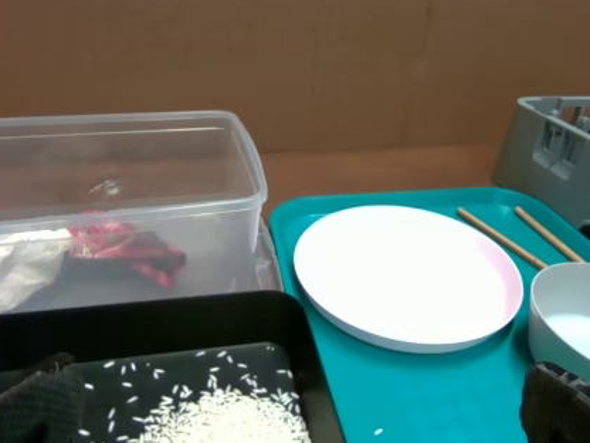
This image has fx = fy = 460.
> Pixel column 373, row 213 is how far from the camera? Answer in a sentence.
Pixel column 373, row 213 is at a depth of 0.453 m.
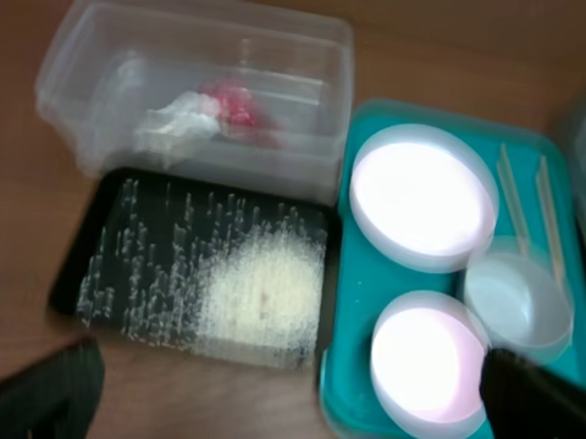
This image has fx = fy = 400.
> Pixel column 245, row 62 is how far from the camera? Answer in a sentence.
Pixel column 245, row 62 is at a depth of 0.527 m.
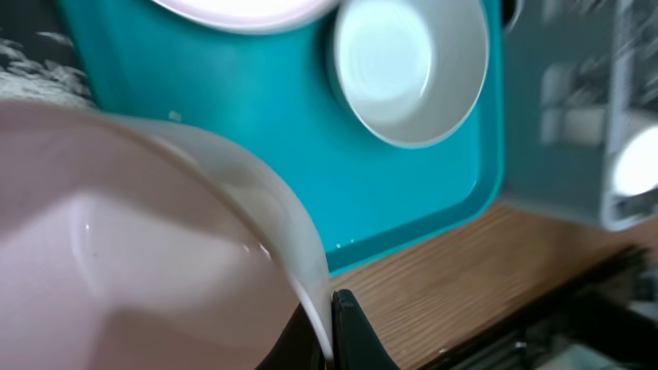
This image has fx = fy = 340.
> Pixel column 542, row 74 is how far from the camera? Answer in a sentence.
Pixel column 542, row 74 is at a depth of 0.266 m.
